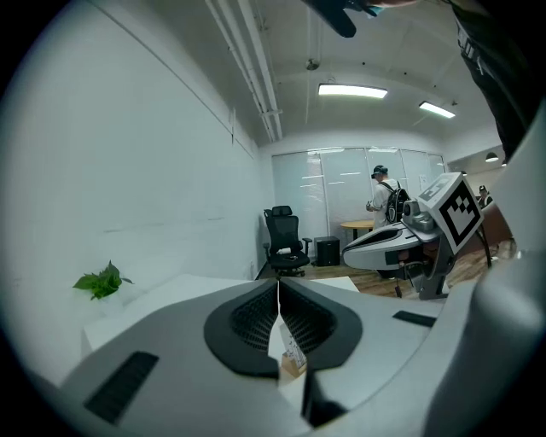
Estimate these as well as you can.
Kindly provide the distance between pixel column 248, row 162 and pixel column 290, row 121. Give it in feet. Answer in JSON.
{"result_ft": 4.5}
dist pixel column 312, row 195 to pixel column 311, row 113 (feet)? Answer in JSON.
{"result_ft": 5.6}
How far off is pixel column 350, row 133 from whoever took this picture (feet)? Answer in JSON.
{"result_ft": 6.9}
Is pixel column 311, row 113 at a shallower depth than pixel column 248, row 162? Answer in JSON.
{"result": false}
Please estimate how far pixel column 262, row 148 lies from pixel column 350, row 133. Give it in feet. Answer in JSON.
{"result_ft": 5.9}
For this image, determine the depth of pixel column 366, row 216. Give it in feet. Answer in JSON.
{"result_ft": 7.2}
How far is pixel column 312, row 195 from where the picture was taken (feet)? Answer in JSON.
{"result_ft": 7.7}
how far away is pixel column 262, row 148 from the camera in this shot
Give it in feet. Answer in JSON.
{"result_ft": 7.8}
